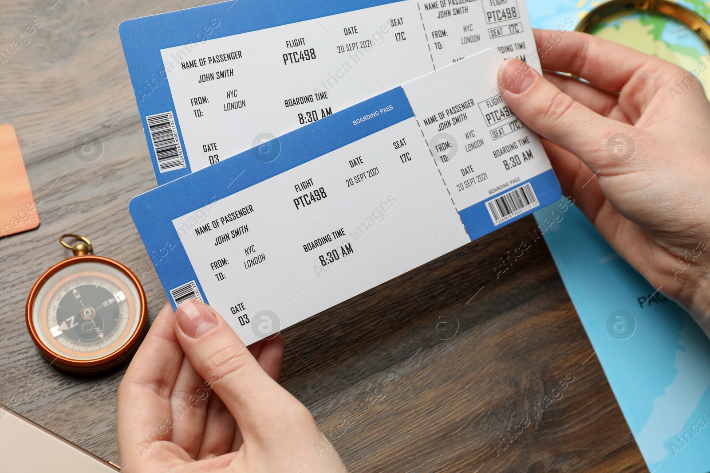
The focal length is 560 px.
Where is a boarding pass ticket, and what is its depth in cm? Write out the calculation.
Position in the image: (346, 201)
Endpoints: (158, 272), (534, 134)
Apparent size = sqrt((534 - 158)**2 + (272 - 134)**2) = 401 px
Physical size ~ 17.9 cm
Distance from the camera = focal length * physical size / apparent size = 560 * 17.9 / 401 = 25.0 cm
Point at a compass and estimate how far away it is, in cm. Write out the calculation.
Position in the image: (86, 312)
Endpoints: (79, 235), (92, 373)
Apparent size = sqrt((92 - 79)**2 + (373 - 235)**2) = 139 px
Physical size ~ 6.5 cm
Distance from the camera = focal length * physical size / apparent size = 560 * 6.5 / 139 = 26.2 cm
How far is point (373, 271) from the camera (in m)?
0.253
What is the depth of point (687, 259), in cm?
27.5
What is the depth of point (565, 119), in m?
0.257
